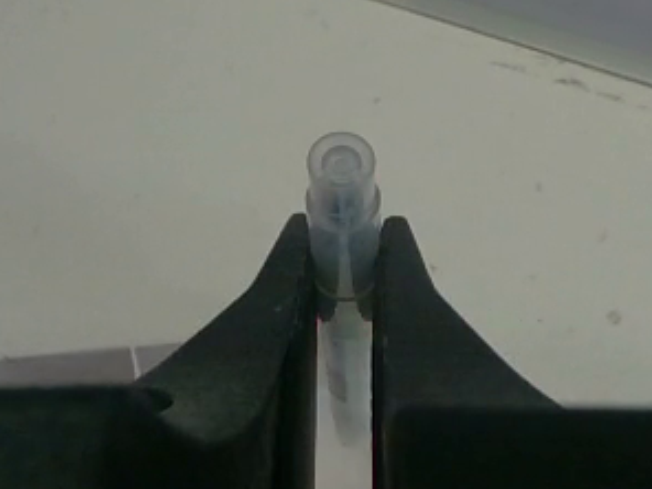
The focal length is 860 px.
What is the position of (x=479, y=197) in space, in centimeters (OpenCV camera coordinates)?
(8.5, -2.7, 47.4)

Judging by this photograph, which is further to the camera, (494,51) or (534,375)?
(494,51)

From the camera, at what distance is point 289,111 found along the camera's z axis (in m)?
0.493

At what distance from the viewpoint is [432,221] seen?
0.466 m

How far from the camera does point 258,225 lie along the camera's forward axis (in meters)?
0.459

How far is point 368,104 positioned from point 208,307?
0.152 metres

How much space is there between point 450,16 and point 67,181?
253 millimetres

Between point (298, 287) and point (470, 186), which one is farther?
point (470, 186)

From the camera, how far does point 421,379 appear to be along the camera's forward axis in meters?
0.083

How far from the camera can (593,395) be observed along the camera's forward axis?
427mm

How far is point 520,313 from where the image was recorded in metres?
0.444

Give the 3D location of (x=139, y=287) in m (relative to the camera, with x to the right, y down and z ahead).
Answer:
(-0.092, 0.020, 0.441)

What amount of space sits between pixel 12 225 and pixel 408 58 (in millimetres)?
242

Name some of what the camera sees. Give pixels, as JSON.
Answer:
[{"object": "clear pen", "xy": [342, 183]}]

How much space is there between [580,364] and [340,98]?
20.0cm

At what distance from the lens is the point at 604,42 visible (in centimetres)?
53.6

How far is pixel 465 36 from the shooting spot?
0.526 metres
